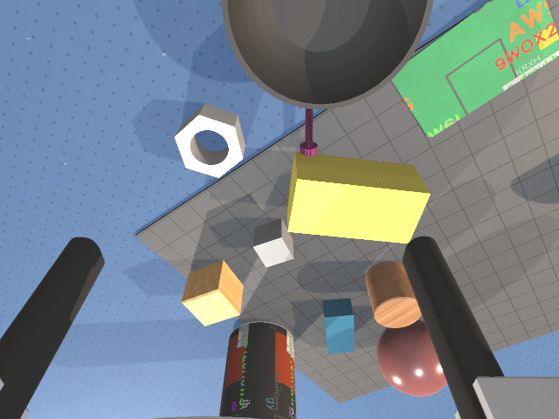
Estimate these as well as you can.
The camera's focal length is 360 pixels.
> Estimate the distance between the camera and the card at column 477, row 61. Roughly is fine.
22 centimeters
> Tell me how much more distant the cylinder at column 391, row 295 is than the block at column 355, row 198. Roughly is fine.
5 centimeters
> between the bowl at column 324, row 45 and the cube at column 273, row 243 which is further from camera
The cube
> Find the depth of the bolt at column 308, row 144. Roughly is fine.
24 centimeters
